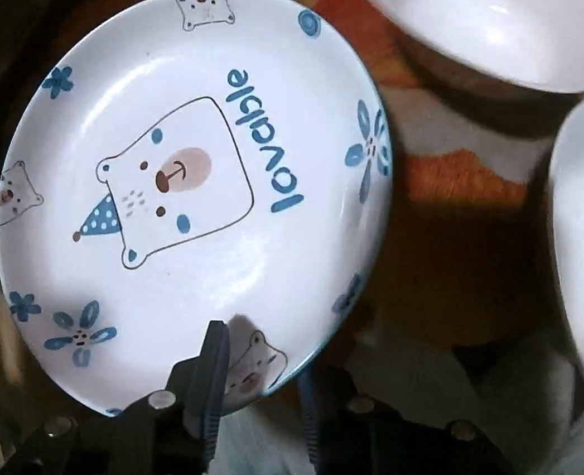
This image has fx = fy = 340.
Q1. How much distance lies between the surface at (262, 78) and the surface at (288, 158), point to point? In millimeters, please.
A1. Roughly 41 millimeters.

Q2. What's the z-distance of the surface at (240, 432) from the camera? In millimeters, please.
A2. Looks like 140 millimeters.

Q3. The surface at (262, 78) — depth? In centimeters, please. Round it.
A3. Depth: 14 centimeters.

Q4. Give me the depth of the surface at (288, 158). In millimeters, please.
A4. The camera is 140 millimeters from the surface at (288, 158).

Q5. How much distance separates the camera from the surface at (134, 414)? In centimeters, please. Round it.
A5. The depth is 7 centimeters.

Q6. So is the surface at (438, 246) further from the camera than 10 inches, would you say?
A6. No.

